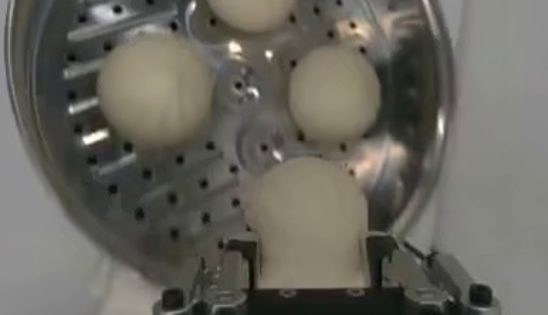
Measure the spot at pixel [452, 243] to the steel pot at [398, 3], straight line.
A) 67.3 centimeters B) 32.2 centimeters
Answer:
B)
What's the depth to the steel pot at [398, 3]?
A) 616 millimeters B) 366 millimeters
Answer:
B)
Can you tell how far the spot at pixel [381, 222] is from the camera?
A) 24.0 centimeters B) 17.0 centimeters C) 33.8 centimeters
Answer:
C)
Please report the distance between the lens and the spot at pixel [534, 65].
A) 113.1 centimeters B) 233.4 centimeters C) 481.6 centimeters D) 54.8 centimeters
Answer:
D)
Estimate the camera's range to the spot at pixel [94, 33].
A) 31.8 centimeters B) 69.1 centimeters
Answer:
A)
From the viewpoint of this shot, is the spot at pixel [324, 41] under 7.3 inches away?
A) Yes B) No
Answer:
B)
